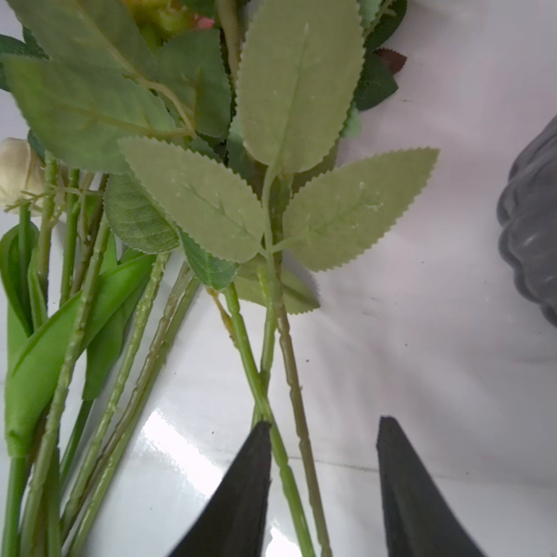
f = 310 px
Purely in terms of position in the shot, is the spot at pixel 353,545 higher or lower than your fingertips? Lower
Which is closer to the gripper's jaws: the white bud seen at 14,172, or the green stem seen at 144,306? The green stem
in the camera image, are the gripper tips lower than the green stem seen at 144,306 Yes
